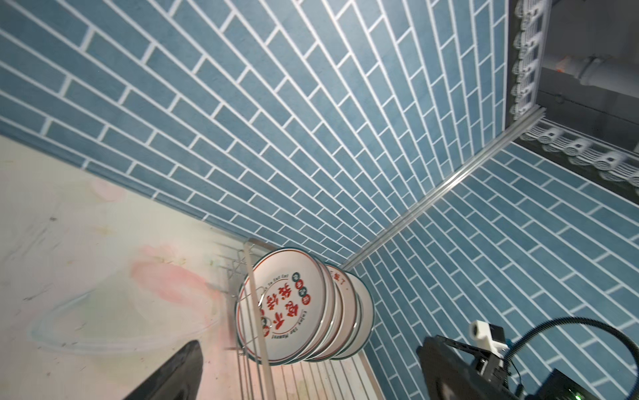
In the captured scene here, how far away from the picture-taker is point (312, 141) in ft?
1.85

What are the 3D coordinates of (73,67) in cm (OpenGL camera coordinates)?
(-36.4, 21.8, -34.4)

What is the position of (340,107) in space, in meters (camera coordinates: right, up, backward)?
(0.071, 0.247, -0.531)

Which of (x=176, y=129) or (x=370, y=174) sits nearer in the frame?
(x=176, y=129)

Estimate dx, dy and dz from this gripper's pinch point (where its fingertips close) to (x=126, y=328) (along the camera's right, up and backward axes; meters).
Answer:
(-0.260, -0.093, -0.222)

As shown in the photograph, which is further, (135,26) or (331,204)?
(331,204)

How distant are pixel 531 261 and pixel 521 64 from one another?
522mm

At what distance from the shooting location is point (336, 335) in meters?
0.45

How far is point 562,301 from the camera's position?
59.6cm

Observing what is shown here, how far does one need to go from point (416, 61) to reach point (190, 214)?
2.134ft

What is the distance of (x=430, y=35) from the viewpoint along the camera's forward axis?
493 millimetres

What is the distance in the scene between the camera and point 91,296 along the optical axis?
1.012 feet

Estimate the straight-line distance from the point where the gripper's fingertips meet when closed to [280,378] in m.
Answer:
0.45

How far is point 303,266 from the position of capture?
44.8 centimetres

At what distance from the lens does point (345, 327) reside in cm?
45.8

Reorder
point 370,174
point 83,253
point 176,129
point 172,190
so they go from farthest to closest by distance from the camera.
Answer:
point 370,174
point 172,190
point 176,129
point 83,253

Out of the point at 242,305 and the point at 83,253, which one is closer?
the point at 83,253

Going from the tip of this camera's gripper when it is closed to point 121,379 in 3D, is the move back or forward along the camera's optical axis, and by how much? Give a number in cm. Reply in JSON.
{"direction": "forward", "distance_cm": 18.6}

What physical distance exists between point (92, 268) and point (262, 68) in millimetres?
419

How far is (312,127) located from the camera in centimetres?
53.9

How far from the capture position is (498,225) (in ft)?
2.43

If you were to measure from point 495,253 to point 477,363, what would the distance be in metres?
0.52

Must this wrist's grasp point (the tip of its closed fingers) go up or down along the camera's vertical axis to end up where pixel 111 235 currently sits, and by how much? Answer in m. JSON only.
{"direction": "up", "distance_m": 0.025}

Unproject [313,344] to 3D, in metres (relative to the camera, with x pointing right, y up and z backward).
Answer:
(0.004, -0.204, -0.390)

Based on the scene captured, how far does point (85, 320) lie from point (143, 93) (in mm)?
342

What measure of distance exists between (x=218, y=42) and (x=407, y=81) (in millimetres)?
429

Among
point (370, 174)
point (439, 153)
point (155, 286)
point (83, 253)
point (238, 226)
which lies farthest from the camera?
point (439, 153)
